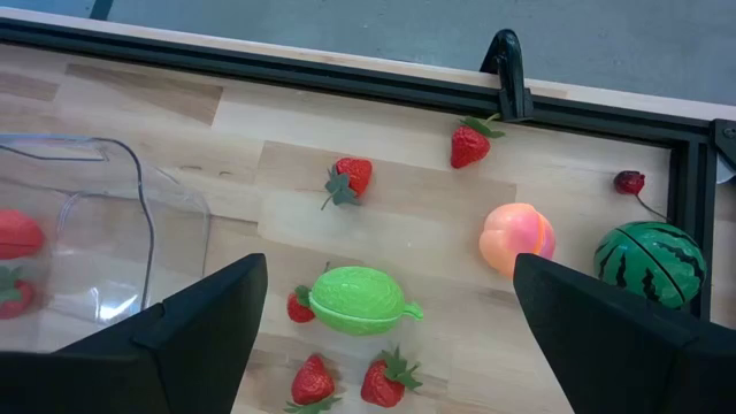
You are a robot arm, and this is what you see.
1. The watermelon located at x=651, y=263 right of the gripper? Reply YES or NO.
YES
2. How much space is there between your fingertips and the green fruit located at x=357, y=301?
16.4 centimetres
